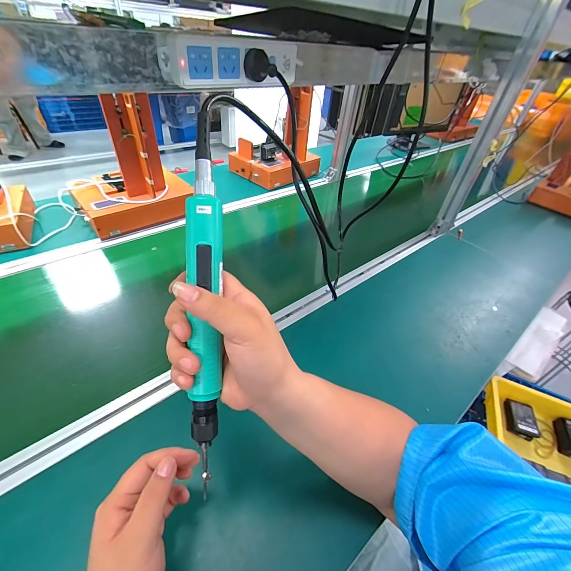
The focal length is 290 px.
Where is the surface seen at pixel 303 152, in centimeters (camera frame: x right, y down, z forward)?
(6.3, -47.5, 104.8)

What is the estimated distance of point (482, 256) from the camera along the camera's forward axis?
32.30 inches

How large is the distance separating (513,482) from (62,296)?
983 millimetres

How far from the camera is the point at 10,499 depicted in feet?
1.094

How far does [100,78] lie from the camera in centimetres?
34.6

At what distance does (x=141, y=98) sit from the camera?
64.7 centimetres

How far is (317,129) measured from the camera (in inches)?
86.54

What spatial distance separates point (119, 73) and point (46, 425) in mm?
489

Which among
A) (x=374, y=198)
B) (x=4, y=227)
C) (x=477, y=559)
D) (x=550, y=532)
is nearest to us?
(x=550, y=532)

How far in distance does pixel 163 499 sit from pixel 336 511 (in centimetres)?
20.8

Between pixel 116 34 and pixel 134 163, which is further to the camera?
pixel 134 163

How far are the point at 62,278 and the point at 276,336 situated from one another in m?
0.811

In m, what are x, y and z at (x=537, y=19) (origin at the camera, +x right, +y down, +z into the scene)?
(0.482, -0.509, 0.561)

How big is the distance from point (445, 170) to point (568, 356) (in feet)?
3.760

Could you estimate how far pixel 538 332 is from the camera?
1.086 meters

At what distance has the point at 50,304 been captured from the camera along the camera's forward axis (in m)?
0.801

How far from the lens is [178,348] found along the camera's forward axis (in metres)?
0.231

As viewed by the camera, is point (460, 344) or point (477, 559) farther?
point (460, 344)

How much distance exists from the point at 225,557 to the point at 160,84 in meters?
0.565

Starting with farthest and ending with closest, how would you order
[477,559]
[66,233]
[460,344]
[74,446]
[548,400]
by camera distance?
[548,400] → [66,233] → [460,344] → [74,446] → [477,559]

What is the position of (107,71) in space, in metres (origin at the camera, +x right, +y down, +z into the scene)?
(-0.209, -0.252, 0.346)

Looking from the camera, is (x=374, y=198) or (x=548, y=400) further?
(x=374, y=198)

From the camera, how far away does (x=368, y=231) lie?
138.5 cm
